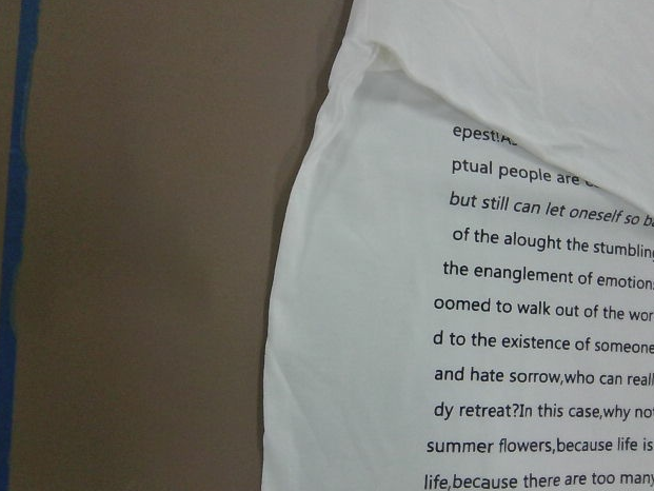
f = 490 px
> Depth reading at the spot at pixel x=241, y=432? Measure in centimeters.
28.3cm
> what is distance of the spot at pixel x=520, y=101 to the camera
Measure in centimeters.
32.9cm
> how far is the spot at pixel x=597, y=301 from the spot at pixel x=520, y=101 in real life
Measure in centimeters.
14.7cm
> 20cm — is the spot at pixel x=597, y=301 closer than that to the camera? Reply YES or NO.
NO
